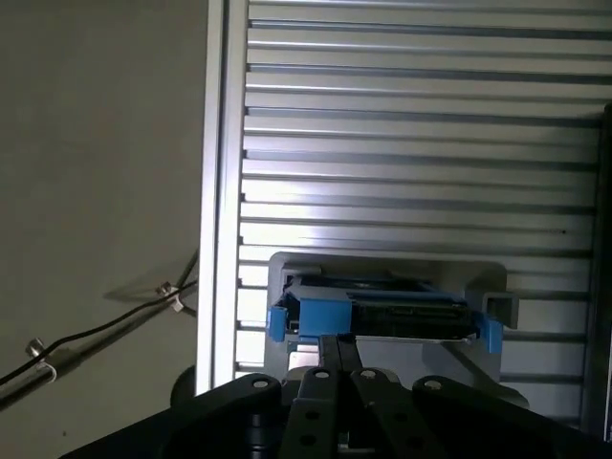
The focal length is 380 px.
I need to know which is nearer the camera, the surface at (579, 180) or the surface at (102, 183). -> The surface at (579, 180)
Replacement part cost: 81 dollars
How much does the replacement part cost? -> 81 dollars
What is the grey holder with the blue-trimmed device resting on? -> It is resting on the ribbed metal surface.
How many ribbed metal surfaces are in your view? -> Just one.
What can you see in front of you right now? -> I see a device with bright blue parts in a grey holder on a ribbed metal surface, with a plain floor and cables off to the left.
